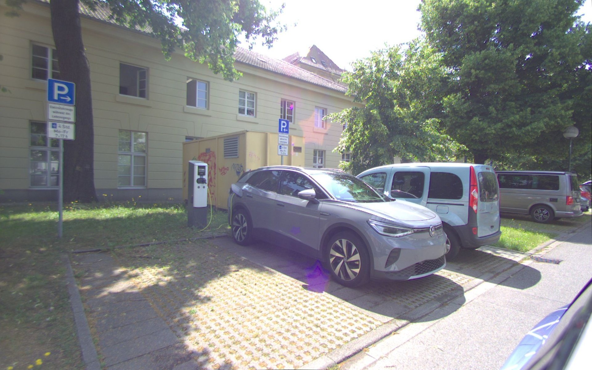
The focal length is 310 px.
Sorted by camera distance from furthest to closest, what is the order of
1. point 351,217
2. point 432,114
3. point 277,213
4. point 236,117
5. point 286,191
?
point 236,117 → point 432,114 → point 286,191 → point 277,213 → point 351,217

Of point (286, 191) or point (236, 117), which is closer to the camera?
point (286, 191)

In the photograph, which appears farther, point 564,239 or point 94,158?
point 94,158

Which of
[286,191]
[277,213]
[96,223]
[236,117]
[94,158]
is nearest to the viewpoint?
[277,213]

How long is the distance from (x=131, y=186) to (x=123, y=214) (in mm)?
6825

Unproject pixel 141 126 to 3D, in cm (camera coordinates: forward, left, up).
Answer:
(1529, 751, 266)

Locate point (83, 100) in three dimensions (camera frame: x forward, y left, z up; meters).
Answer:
(11.61, 7.90, 2.97)

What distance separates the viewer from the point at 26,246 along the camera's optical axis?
5026 millimetres

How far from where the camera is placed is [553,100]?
14.2 metres

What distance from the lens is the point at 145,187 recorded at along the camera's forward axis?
618 inches

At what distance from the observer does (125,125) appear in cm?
1482

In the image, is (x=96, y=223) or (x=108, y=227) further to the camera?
(x=96, y=223)

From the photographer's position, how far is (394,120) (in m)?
10.9

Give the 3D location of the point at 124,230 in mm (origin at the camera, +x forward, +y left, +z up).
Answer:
(6698, 3674, -1035)

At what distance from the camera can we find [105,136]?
46.9ft

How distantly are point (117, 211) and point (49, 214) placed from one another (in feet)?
5.42

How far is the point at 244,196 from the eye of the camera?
20.3 feet

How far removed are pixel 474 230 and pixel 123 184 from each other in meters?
15.3

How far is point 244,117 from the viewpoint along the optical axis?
1896 cm

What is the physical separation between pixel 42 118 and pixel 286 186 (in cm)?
1295

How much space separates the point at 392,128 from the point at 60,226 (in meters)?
10.4

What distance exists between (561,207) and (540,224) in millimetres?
1133

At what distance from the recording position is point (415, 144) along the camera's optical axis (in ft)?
37.5
